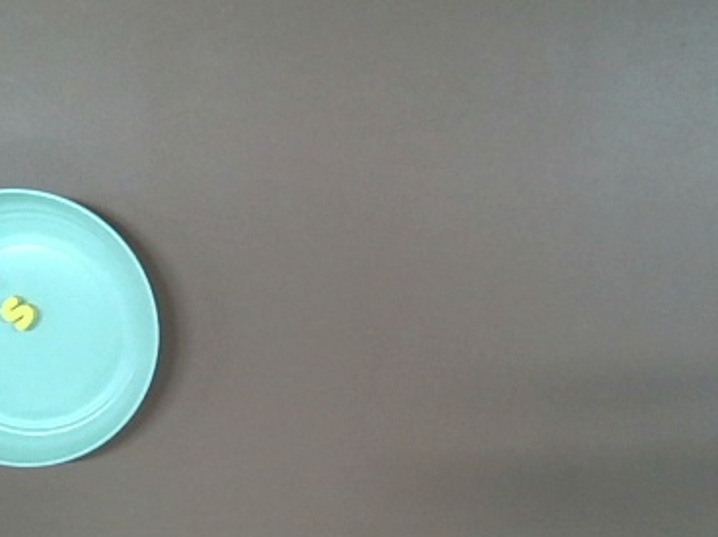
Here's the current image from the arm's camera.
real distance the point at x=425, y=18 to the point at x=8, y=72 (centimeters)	29.6
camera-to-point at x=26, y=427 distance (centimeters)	52.8
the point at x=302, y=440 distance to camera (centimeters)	55.1
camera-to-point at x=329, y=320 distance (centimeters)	54.7
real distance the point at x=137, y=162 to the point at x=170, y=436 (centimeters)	20.2
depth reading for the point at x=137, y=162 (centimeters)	53.1
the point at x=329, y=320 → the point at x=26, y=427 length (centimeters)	23.7
